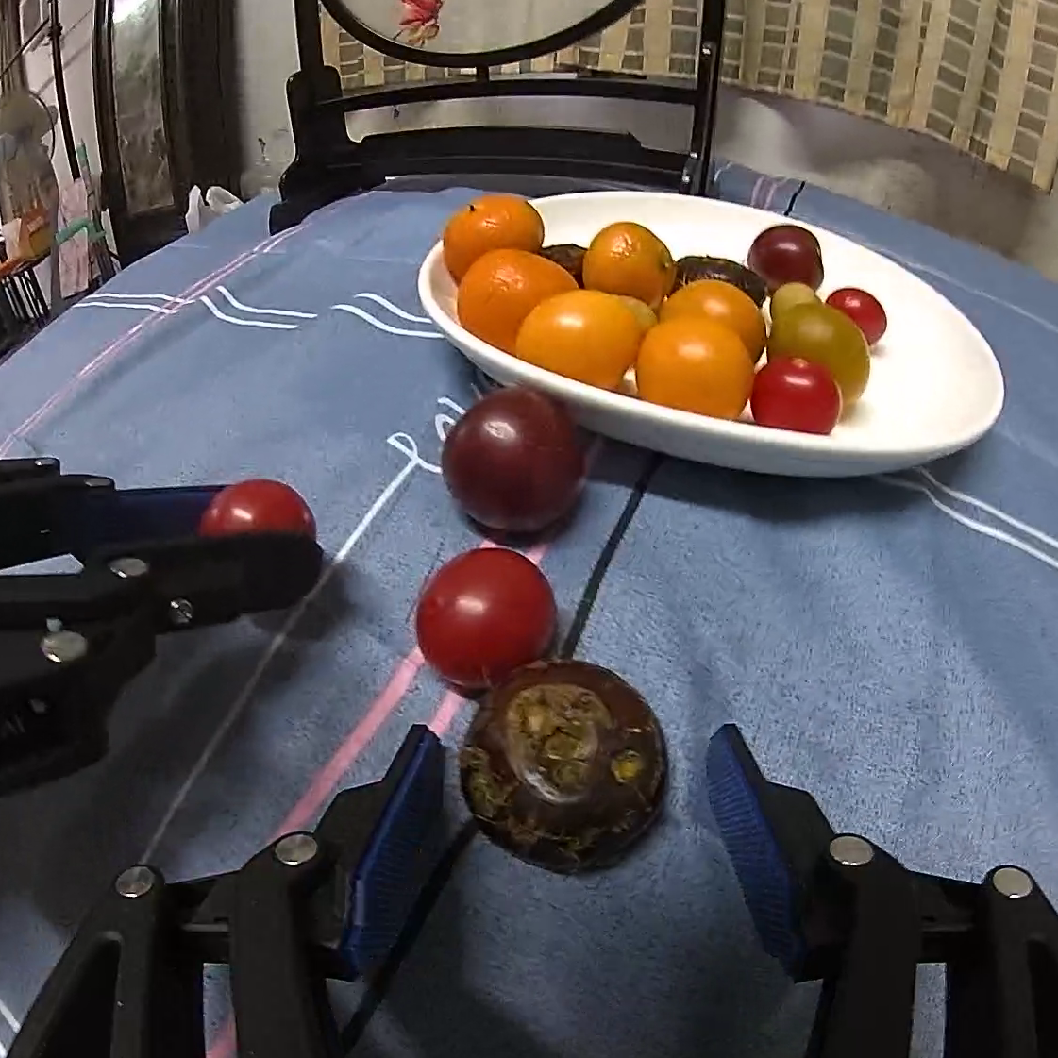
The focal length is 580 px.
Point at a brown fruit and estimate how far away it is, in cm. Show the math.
Location: (561, 764)
Opposite edges: (470, 727), (663, 803)
Span in pixels = √((663 − 470)² + (803 − 727)²) = 207 px
True span ≈ 4.0 cm
Distance = focal length × true span / span in pixels = 580 × 4.0 / 207 = 11.2 cm
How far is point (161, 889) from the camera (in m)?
0.06
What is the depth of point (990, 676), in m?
0.13
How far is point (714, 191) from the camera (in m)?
0.38
